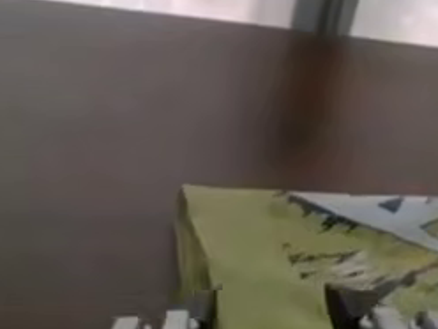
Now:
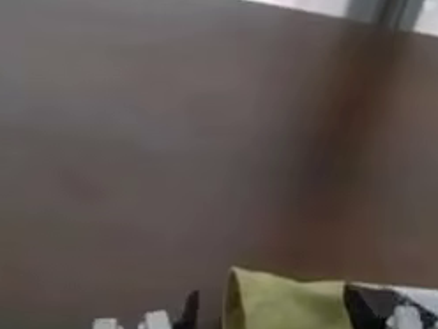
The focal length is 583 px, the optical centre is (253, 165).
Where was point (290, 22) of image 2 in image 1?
[236, 33]
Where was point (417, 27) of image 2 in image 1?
[351, 32]
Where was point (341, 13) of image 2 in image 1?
[288, 24]
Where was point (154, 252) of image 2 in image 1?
[135, 185]
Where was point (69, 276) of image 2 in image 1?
[79, 199]
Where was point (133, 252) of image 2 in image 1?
[120, 185]
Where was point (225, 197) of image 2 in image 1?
[183, 152]
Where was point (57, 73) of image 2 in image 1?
[57, 78]
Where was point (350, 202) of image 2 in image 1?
[274, 153]
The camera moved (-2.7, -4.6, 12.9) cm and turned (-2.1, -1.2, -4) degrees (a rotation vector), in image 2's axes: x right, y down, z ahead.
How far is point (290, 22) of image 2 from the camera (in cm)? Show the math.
Same point in image 1: (236, 33)
Lens distortion: small
Corrected for the turn = (236, 33) rotated by (2.1, 1.2, 4) degrees = (258, 10)
Parallax in x = 258 - 290 = -32 px
Pixels from centre = 258 - 253 = 5 px
Depth = (focal length × move right - pixels from centre × move ahead) / parallax = (583 × (-2.7) - 5 × 12.9) / (-32) = (-1574.1 - 64.5) / (-32) = -1638.6 / (-32) = 51.2 cm
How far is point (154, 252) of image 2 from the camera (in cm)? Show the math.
Same point in image 1: (135, 185)
Lens distortion: small
Corrected for the turn = (135, 185) rotated by (2.1, 1.2, 4) degrees = (147, 156)
Parallax in y = 156 - 252 = -96 px
Pixels from centre = 156 - 165 = -9 px
Depth = (focal length × move down - pixels from centre × move ahead) / parallax = (583 × (-4.6) - (-9) × 12.9) / (-96) = (-2681.8 - (-116.1)) / (-96) = -2565.7 / (-96) = 26.7 cm
